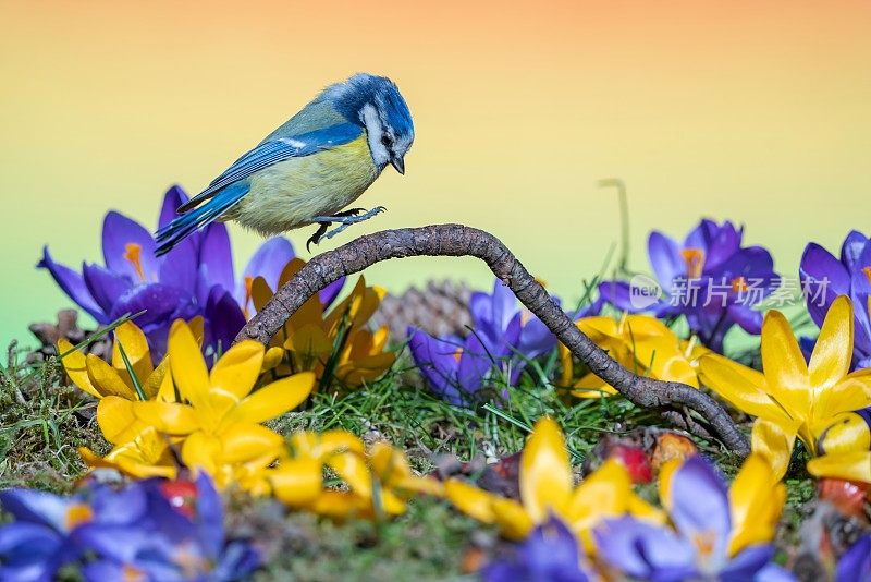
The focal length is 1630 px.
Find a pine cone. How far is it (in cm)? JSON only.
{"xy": [427, 310], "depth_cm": 76.4}
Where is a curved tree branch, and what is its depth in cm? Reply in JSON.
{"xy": [519, 286], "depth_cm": 50.5}
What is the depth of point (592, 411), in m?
0.586
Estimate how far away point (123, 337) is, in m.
0.522
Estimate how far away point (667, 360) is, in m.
0.562
